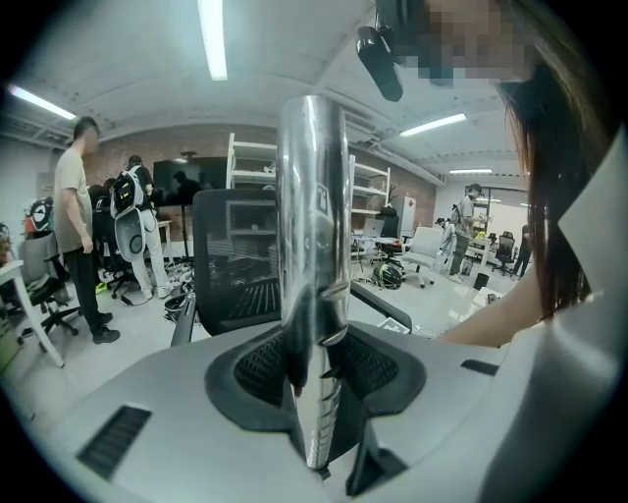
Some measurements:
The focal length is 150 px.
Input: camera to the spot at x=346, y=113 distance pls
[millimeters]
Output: 2089
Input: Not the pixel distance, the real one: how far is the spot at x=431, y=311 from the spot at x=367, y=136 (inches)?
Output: 134.0
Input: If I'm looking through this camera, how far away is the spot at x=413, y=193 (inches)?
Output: 173.3
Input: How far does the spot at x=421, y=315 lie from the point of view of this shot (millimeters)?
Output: 1399
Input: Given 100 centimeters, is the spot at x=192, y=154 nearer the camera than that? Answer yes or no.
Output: no
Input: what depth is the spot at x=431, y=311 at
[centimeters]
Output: 145.8
